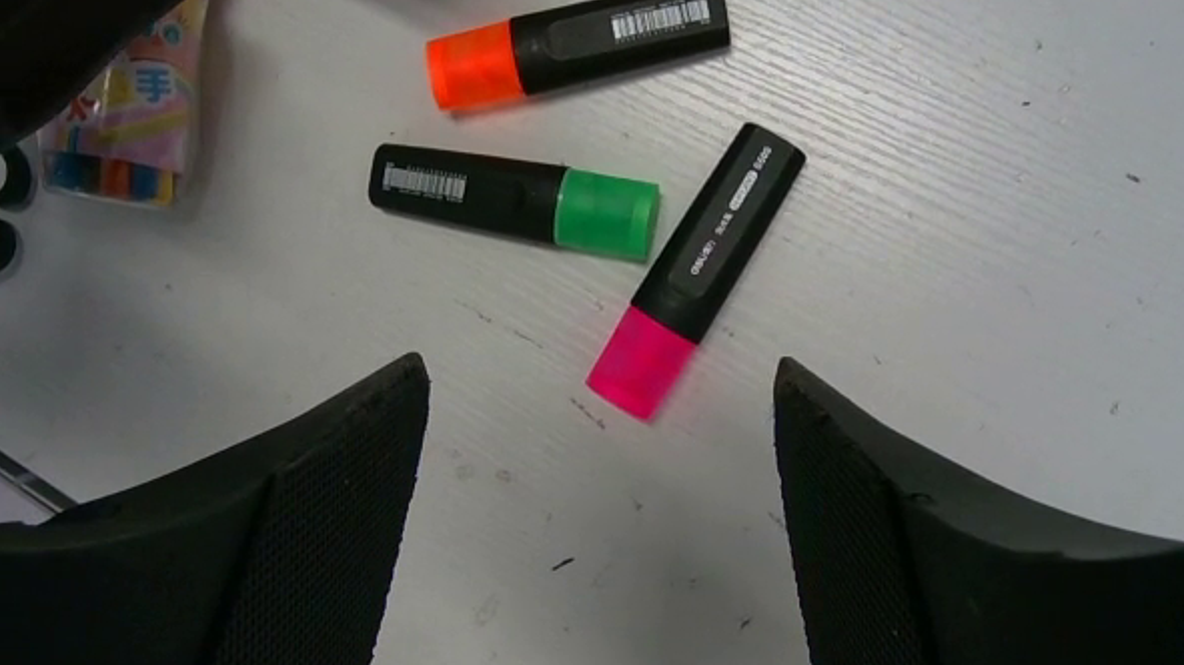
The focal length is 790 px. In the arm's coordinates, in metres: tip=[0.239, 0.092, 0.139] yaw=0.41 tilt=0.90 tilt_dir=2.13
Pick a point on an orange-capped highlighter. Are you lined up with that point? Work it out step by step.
Orange-capped highlighter: pixel (525, 55)
Spot straight below the gripper: (675, 336)
Offset right in the image ≈ -0.052 m
Offset up in the image ≈ 0.094 m
Image right, in the arm's axes = (cos(yaw), sin(yaw)) = (cos(0.41), sin(0.41)) = (0.917, 0.399)
Image up, in the arm's axes = (-sin(yaw), cos(yaw)) = (-0.399, 0.917)
Move = offset right * image right + offset up * image up = -0.052 * (0.917, 0.399) + 0.094 * (-0.399, 0.917) = (-0.085, 0.065) m
New position = tip + move = (0.239, 0.092) + (-0.085, 0.065) = (0.154, 0.157) m
Distance to move = sqrt((-0.085)^2 + 0.065^2) = 0.107 m
Lined up (within 0.02 m)? 0.107 >= 0.02, so no
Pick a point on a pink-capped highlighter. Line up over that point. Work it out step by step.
Pink-capped highlighter: pixel (682, 295)
Spot straight below the gripper: (675, 336)
Offset right in the image ≈ 0.002 m
Offset up in the image ≈ 0.014 m
Image right, in the arm's axes = (cos(yaw), sin(yaw)) = (cos(0.41), sin(0.41)) = (0.917, 0.399)
Image up, in the arm's axes = (-sin(yaw), cos(yaw)) = (-0.399, 0.917)
Move = offset right * image right + offset up * image up = 0.002 * (0.917, 0.399) + 0.014 * (-0.399, 0.917) = (-0.004, 0.014) m
New position = tip + move = (0.239, 0.092) + (-0.004, 0.014) = (0.235, 0.106) m
Distance to move = sqrt((-0.004)^2 + 0.014^2) = 0.015 m
Already lined up (within 0.02 m)? 0.015 < 0.02, so yes
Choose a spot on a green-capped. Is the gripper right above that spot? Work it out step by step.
Green-capped: pixel (606, 215)
Spot straight below the gripper: (675, 336)
Offset right in the image ≈ -0.024 m
Offset up in the image ≈ 0.040 m
Image right, in the arm's axes = (cos(yaw), sin(yaw)) = (cos(0.41), sin(0.41)) = (0.917, 0.399)
Image up, in the arm's axes = (-sin(yaw), cos(yaw)) = (-0.399, 0.917)
Move = offset right * image right + offset up * image up = -0.024 * (0.917, 0.399) + 0.040 * (-0.399, 0.917) = (-0.038, 0.027) m
New position = tip + move = (0.239, 0.092) + (-0.038, 0.027) = (0.201, 0.119) m
Distance to move = sqrt((-0.038)^2 + 0.027^2) = 0.047 m
Lined up (within 0.02 m)? 0.047 >= 0.02, so no
